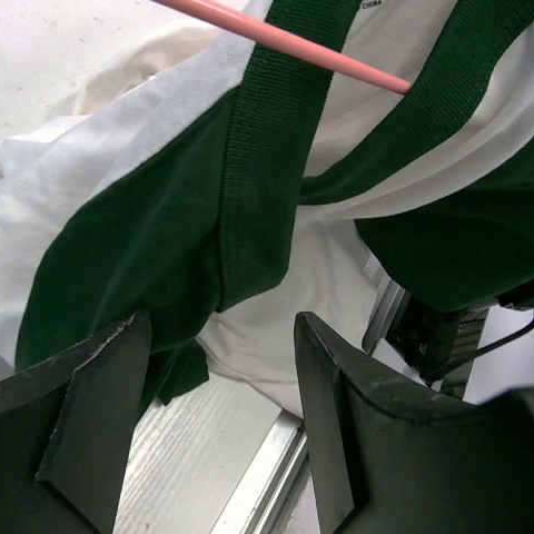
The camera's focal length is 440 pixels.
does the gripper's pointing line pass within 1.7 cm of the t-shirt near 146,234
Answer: No
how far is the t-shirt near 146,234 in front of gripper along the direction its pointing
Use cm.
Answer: 1.5 cm
